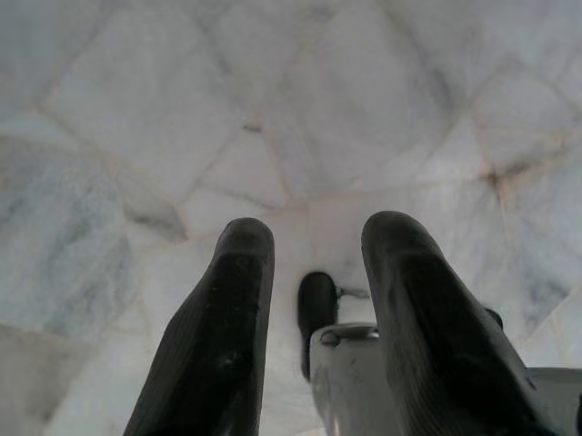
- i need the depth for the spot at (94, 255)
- Somewhere near 25.6 inches.
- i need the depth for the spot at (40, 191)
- Somewhere near 25.5 inches.
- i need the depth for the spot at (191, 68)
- Somewhere near 26.4 inches.
